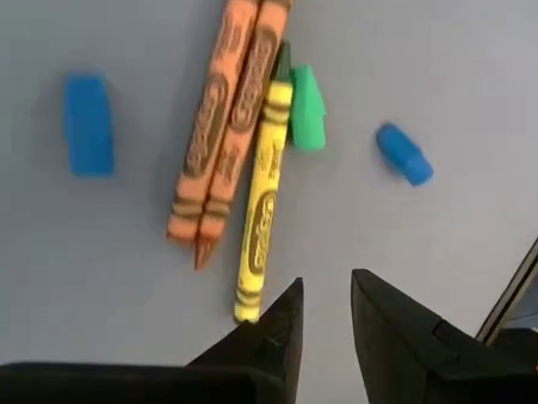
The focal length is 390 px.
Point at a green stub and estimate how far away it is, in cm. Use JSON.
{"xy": [308, 106], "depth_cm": 11.4}
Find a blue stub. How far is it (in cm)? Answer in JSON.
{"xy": [88, 130], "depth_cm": 9.7}
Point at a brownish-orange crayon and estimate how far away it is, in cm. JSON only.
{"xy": [202, 163], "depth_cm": 11.0}
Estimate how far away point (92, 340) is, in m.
0.13
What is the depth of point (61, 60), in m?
0.10
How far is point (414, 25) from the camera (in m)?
0.14
